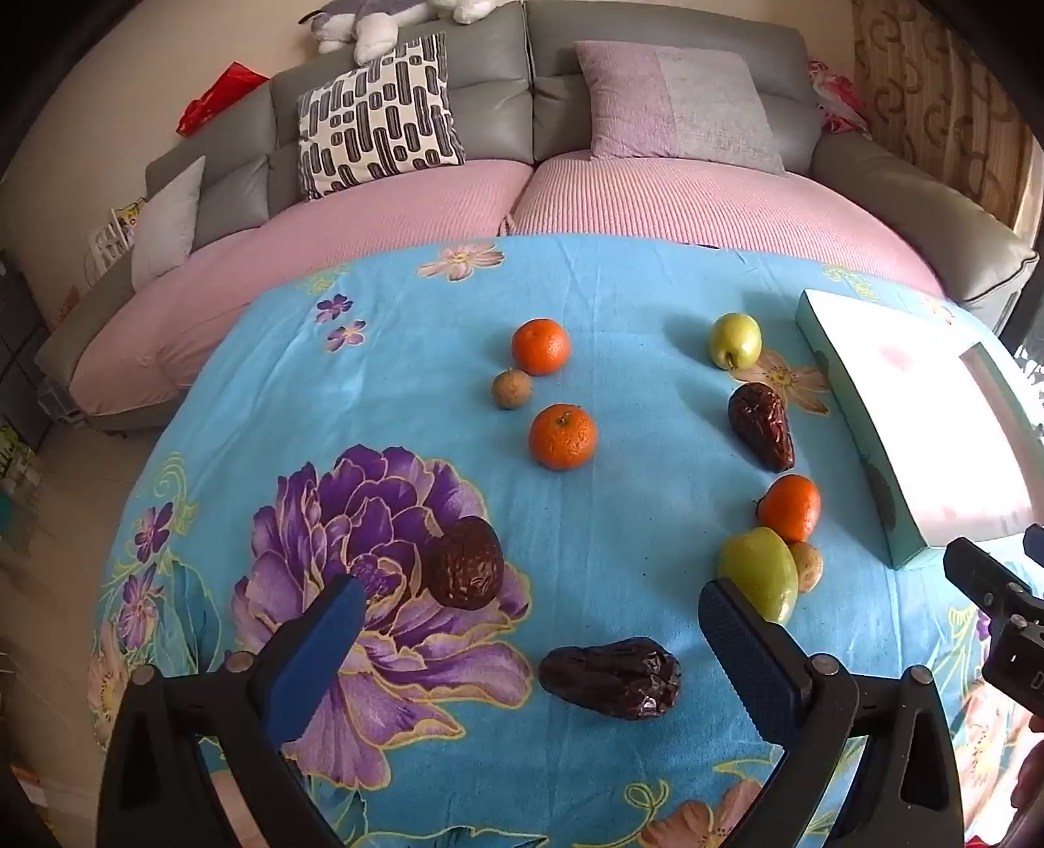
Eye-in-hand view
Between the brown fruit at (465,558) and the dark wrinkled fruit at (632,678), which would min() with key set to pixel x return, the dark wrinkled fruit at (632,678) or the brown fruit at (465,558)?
the brown fruit
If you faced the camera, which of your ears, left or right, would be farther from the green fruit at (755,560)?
right
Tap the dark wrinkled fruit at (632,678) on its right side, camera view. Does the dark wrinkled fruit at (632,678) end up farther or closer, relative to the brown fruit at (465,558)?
closer
